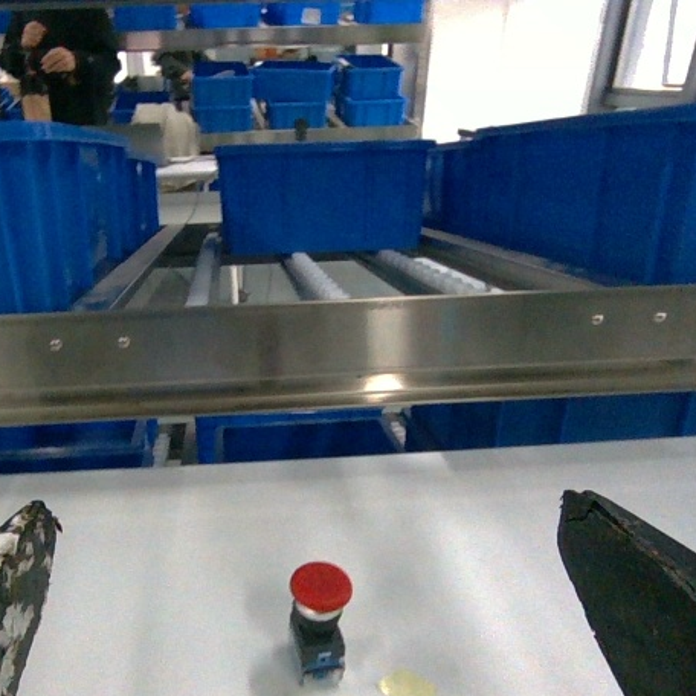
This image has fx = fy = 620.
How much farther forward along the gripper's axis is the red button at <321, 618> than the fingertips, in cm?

16.6 cm along the approach axis.

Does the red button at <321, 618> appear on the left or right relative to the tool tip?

Looks like right.

